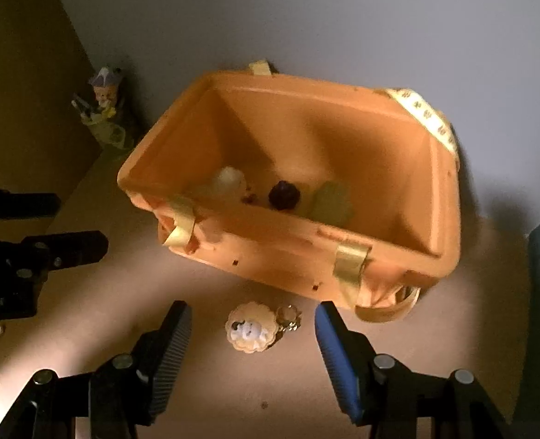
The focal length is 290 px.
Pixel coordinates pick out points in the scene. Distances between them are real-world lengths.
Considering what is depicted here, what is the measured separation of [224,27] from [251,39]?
3.6 cm

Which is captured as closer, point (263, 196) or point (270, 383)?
point (270, 383)

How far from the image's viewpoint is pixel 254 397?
252 mm

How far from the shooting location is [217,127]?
1.147ft

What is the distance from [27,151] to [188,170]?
0.936 feet

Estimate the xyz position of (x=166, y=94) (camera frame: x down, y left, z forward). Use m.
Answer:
(-0.198, 0.160, 0.393)

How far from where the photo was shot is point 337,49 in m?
0.250

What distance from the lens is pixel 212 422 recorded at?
23.8 cm

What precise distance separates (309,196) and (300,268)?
0.121m

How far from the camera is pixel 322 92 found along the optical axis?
279mm

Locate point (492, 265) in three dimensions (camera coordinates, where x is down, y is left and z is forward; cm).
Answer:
(5.8, -30.6, 29.7)

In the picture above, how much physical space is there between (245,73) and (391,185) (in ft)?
0.752

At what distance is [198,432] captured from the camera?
0.758 ft

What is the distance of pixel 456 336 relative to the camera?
10.21 inches

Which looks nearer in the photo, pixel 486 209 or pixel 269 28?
pixel 269 28

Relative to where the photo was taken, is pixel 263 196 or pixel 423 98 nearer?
pixel 423 98

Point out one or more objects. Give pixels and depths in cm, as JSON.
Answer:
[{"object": "bin", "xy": [441, 188], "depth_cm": 20.4}, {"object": "charm", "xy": [252, 328], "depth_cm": 27.9}, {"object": "pale duck", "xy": [227, 183], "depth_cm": 31.5}, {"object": "dark ball", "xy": [285, 195], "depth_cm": 35.0}, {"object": "green toy", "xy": [331, 202], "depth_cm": 32.0}]

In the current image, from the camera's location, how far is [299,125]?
32.5 centimetres
